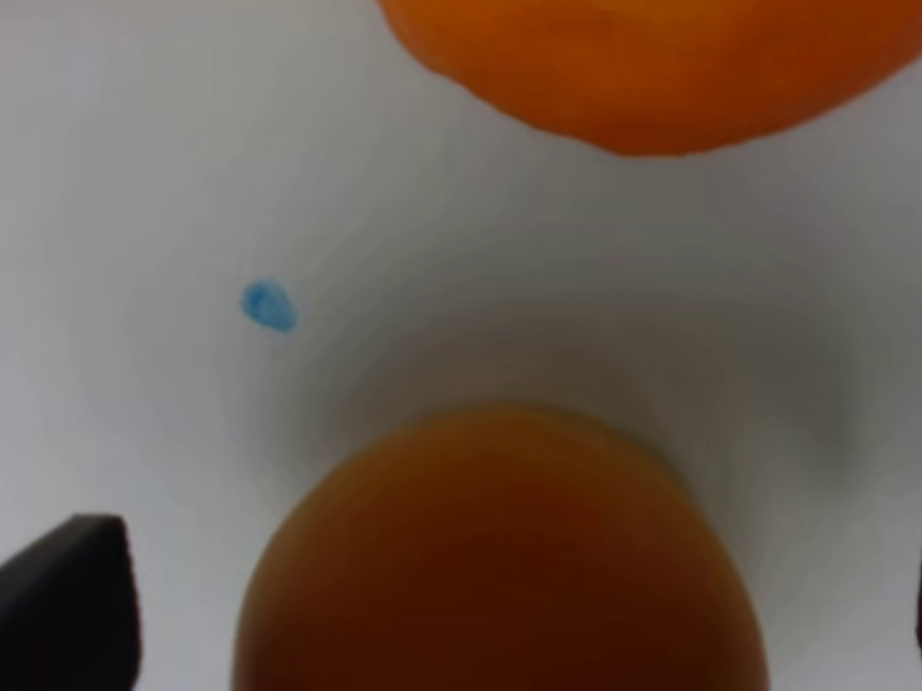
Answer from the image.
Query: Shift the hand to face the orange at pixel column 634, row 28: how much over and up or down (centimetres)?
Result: right: 0.7 cm / up: 6.4 cm
